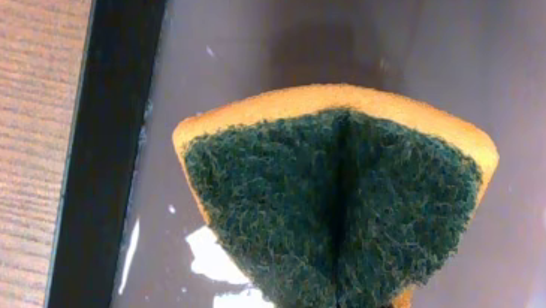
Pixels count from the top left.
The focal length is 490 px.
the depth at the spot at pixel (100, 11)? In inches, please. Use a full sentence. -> The camera's distance to the spot at pixel (100, 11) comes out to 5.4 in.
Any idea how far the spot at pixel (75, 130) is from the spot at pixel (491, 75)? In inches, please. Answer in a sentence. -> The direct distance between the spot at pixel (75, 130) and the spot at pixel (491, 75) works out to 5.4 in.
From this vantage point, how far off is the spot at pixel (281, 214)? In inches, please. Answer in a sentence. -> Looking through the camera, the spot at pixel (281, 214) is about 3.4 in away.
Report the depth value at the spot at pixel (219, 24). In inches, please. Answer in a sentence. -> Seen from the camera, the spot at pixel (219, 24) lies at a depth of 6.7 in.
